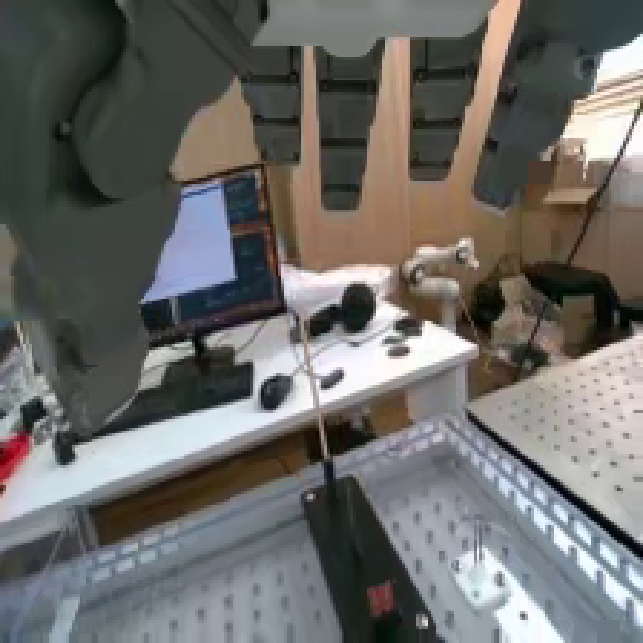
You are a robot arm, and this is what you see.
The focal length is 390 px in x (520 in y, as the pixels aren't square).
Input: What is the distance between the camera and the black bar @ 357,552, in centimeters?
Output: Looking through the camera, the black bar @ 357,552 is about 37.0 centimeters away.
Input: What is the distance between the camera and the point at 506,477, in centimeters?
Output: Looking through the camera, the point at 506,477 is about 43.4 centimeters away.
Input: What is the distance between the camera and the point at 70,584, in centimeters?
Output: Looking through the camera, the point at 70,584 is about 42.0 centimeters away.
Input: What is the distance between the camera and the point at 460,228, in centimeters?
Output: Looking through the camera, the point at 460,228 is about 302.7 centimeters away.
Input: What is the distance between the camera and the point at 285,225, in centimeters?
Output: Looking through the camera, the point at 285,225 is about 262.3 centimeters away.
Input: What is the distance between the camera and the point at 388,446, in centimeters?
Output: Looking through the camera, the point at 388,446 is about 52.7 centimeters away.
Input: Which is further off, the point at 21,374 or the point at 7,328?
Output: Between the point at 21,374 and the point at 7,328, the one lying at greater depth is the point at 7,328.
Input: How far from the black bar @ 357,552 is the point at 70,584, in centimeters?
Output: The Euclidean distance from the point at 70,584 to the black bar @ 357,552 measures 31.3 centimeters.
